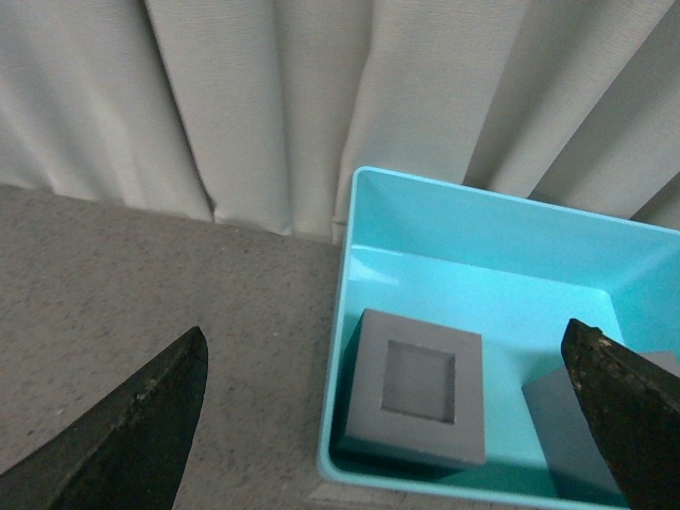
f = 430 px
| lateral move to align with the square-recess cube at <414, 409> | Right 1.6 inches. |
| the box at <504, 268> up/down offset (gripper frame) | Down 6.6 inches. |
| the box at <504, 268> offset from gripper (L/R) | Right 6.6 inches. |
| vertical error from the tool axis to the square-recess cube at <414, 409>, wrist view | Down 6.1 inches. |
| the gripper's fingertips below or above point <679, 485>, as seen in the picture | Above. |
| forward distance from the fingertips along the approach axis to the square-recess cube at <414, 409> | 4.5 inches. |
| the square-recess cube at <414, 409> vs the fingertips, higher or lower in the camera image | Lower. |
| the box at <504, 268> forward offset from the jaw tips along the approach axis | 12.2 inches. |
